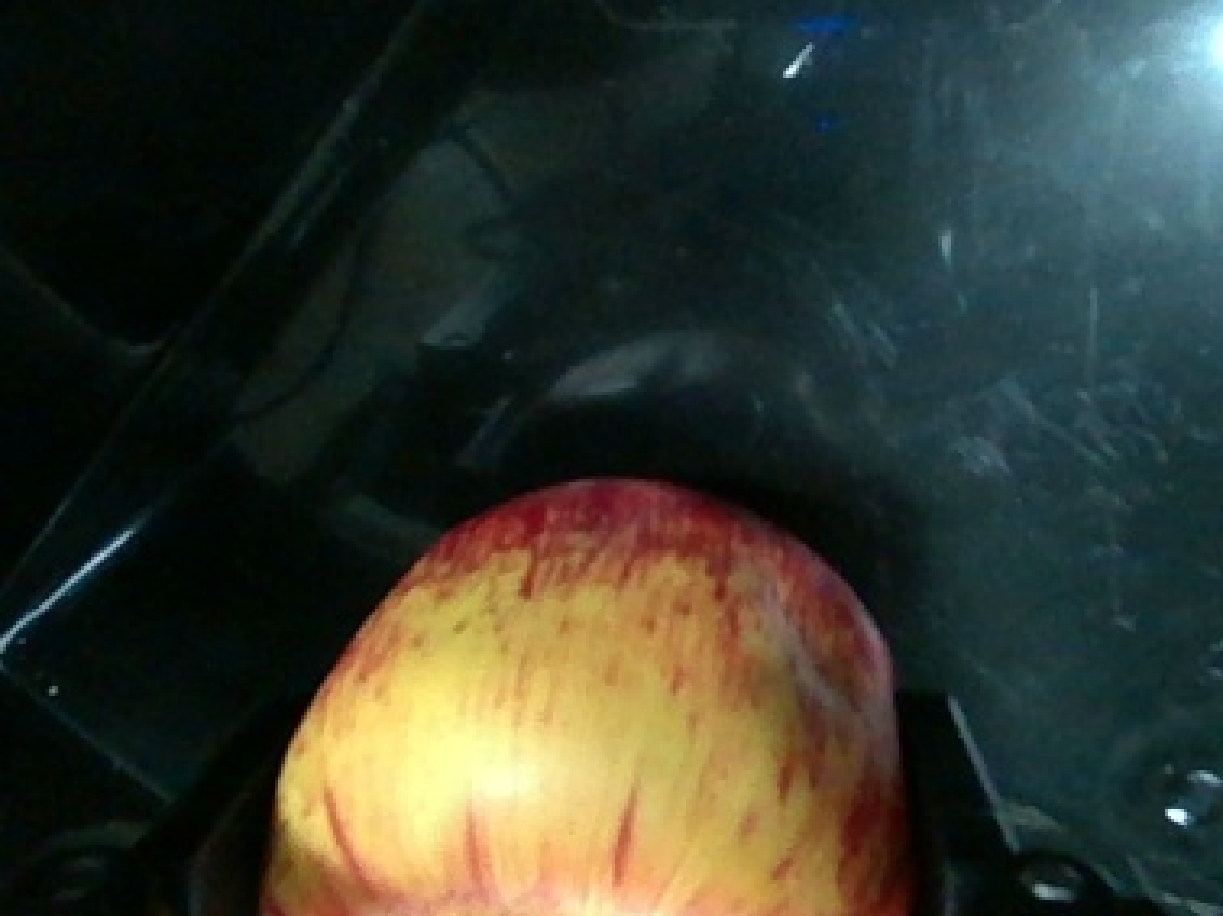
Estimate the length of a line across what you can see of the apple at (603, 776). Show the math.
True size ≈ 6.4 cm
Edge pixels: (279, 776), (901, 776)
Apparent size = 901 - 279 = 622 px
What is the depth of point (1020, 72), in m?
0.150
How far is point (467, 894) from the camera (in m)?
0.116
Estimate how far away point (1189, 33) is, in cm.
14.6
